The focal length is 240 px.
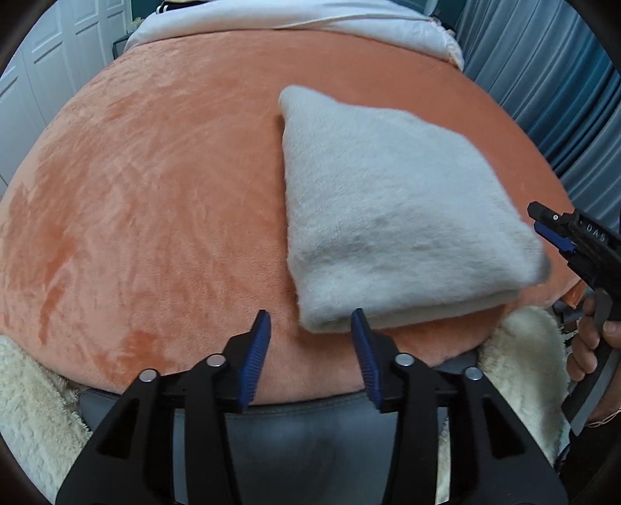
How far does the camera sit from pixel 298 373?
0.165 meters

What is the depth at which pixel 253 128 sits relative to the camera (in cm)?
26.7

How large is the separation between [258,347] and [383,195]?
11.5 centimetres

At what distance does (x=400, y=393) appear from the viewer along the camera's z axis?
0.064 meters

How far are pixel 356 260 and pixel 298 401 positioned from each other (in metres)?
0.121

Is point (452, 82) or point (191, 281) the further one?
point (452, 82)

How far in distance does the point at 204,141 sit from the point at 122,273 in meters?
0.179

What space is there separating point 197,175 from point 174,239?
7.9cm

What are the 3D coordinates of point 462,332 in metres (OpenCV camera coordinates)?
(0.163, 0.082, 0.207)

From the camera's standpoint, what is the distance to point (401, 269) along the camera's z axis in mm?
139

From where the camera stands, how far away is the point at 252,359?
0.084 meters

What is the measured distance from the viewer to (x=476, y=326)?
213mm

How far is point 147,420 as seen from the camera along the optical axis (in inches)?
1.75

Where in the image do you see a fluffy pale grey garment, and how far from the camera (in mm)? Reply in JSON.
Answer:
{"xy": [388, 202], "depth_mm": 142}

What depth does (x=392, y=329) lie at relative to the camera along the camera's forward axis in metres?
0.196

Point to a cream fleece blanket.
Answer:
(30, 407)

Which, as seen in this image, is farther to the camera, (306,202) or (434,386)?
(306,202)

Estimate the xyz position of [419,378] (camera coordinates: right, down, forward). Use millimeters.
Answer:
(37, 41, 66)

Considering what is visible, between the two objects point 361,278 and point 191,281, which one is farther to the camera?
point 191,281

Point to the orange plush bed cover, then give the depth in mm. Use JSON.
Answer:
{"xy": [155, 175], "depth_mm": 213}
